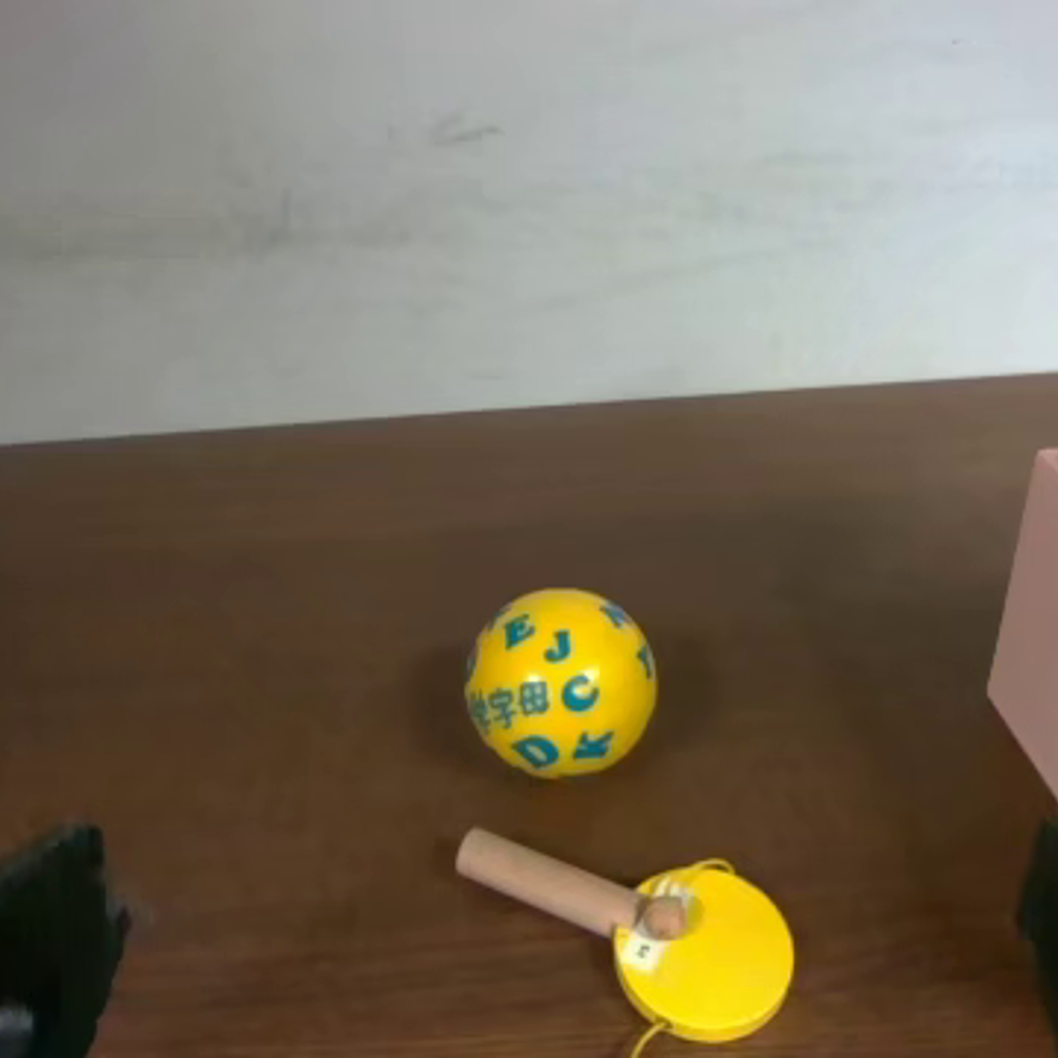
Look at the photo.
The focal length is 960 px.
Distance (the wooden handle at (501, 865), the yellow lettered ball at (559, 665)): 3 in
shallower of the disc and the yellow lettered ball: the disc
